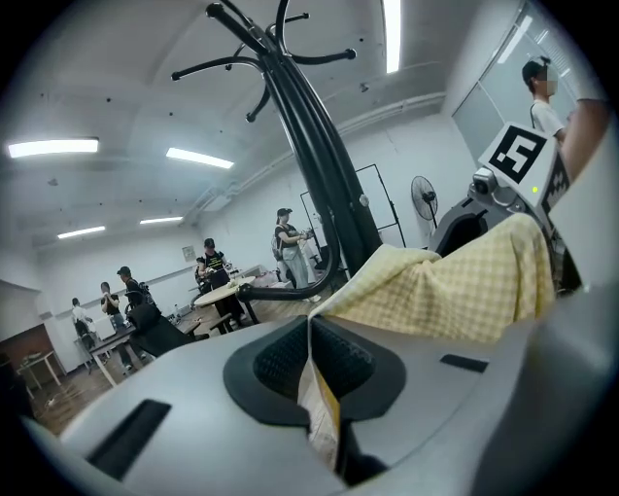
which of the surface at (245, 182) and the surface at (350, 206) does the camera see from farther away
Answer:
The surface at (245, 182).
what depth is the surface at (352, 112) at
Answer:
228.0 cm.
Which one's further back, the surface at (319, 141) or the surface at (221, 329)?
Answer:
The surface at (221, 329).
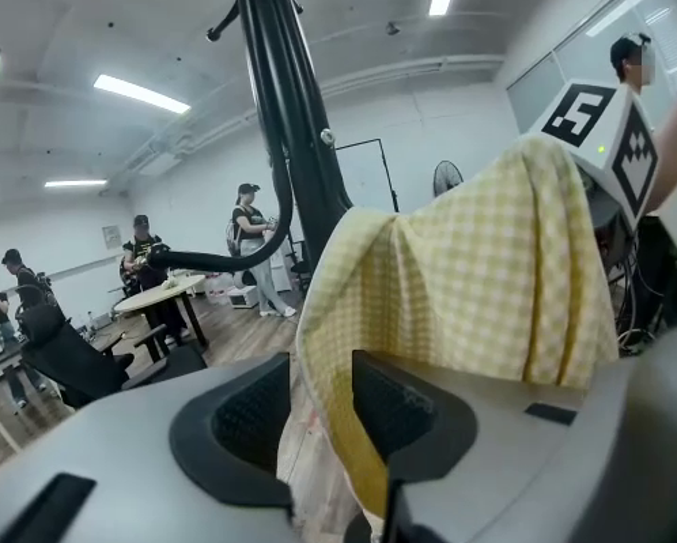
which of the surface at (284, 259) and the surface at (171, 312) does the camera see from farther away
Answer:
The surface at (284, 259).
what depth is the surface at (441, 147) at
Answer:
249.6 cm.
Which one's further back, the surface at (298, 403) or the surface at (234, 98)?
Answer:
The surface at (234, 98).
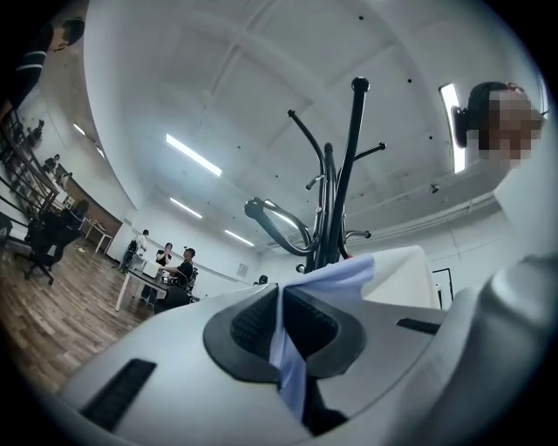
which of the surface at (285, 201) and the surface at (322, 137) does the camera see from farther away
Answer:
The surface at (285, 201).
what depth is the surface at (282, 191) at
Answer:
333.9 cm.
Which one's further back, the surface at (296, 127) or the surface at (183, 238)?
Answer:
The surface at (183, 238).
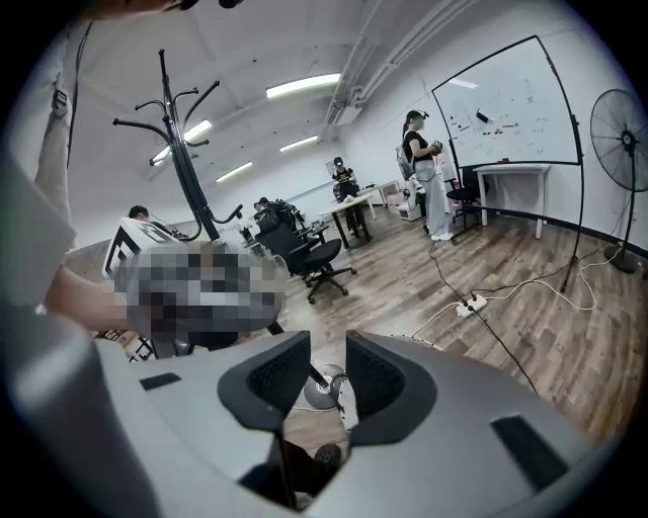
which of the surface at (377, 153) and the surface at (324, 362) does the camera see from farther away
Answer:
The surface at (377, 153).
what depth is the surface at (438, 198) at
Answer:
162.3 cm.
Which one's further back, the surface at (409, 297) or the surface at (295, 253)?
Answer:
The surface at (295, 253).
